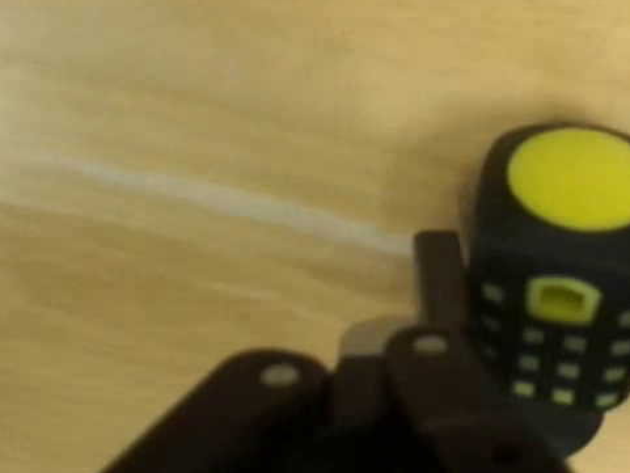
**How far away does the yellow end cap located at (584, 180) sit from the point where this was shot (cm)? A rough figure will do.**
approx. 14 cm

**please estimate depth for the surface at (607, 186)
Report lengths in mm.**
approx. 143 mm

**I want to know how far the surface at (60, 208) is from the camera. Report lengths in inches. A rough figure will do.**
approx. 7 in

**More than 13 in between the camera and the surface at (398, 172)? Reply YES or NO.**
NO

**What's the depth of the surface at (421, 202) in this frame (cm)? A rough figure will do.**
approx. 17 cm

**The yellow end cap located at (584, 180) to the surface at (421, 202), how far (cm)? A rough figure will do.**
approx. 3 cm

